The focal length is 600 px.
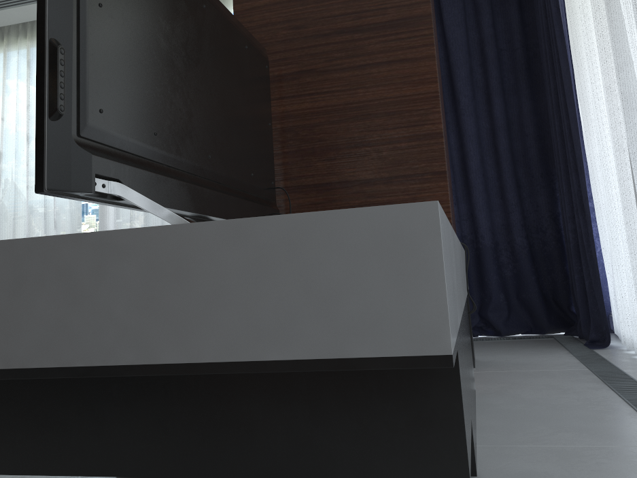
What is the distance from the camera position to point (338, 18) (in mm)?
2275

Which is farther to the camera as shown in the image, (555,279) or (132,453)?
(555,279)

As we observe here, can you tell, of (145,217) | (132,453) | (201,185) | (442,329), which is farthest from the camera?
(145,217)

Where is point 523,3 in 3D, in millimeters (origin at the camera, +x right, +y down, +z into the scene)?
(1324, -1513, 3744)

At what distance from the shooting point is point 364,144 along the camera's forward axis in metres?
2.23

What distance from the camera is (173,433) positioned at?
101 centimetres

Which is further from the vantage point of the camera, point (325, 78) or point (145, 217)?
point (145, 217)

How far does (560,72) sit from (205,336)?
2915 millimetres

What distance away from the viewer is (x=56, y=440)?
1.06 meters

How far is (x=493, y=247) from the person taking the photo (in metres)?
3.68

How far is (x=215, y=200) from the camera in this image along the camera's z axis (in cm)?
159

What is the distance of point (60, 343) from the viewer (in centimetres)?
87

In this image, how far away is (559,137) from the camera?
10.7 feet

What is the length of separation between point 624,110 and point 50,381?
2.14m

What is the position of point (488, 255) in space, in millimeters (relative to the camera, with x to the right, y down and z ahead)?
(1030, 101, 3657)

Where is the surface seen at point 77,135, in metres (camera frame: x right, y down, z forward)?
(-0.43, -0.18, 1.06)

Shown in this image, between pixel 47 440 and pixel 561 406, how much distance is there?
55.4 inches

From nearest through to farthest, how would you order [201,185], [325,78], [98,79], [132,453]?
1. [132,453]
2. [98,79]
3. [201,185]
4. [325,78]

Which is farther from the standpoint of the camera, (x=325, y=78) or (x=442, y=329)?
(x=325, y=78)

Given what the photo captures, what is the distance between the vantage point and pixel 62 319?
87 cm

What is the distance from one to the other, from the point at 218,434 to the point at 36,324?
13.0 inches

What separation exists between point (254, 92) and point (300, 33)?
0.48 metres

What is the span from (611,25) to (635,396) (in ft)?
4.53
